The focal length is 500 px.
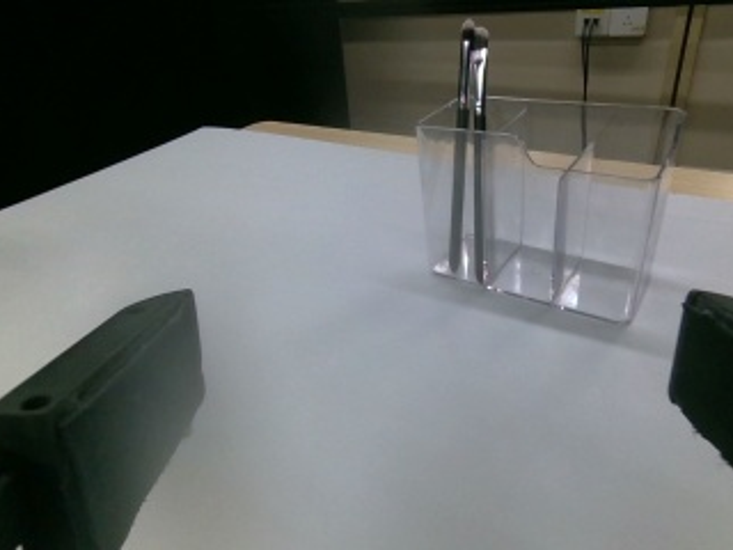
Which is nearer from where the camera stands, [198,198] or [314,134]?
[198,198]

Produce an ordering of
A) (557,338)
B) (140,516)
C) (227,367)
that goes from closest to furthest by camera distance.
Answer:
(140,516)
(557,338)
(227,367)

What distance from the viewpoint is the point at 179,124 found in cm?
105.9

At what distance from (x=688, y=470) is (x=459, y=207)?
168 mm

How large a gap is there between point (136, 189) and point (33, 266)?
5.85 inches

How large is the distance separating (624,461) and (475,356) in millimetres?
85

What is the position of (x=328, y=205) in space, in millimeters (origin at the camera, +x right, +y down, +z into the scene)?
(-32, -61, 438)

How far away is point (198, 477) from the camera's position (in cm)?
22.3

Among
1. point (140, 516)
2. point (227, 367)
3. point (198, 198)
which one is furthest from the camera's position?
point (198, 198)

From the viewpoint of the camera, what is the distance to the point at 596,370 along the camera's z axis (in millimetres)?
238

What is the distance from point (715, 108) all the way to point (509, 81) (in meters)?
0.546

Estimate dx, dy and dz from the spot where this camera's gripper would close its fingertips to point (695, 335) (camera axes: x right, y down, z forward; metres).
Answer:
(0.040, 0.004, -0.032)

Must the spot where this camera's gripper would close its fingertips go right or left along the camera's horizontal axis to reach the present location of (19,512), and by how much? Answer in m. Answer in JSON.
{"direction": "left", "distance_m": 0.053}

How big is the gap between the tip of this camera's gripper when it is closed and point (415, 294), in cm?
20.0

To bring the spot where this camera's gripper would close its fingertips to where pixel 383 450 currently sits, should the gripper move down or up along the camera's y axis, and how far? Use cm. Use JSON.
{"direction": "down", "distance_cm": 7.1}

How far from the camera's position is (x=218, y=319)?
320mm

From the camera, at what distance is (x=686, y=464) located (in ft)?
0.626

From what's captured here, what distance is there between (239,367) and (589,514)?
0.186 meters

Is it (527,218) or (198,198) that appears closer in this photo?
(527,218)

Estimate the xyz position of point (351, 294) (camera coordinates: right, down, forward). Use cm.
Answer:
(-0.9, 1.3, 32.1)

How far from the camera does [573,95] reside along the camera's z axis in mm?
1378

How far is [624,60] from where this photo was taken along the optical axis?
127.1cm

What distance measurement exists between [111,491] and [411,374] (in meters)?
0.200

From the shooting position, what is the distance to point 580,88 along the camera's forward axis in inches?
53.51

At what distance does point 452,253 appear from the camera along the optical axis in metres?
0.307

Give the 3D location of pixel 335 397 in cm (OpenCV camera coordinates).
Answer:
(-1.5, 6.1, 25.0)
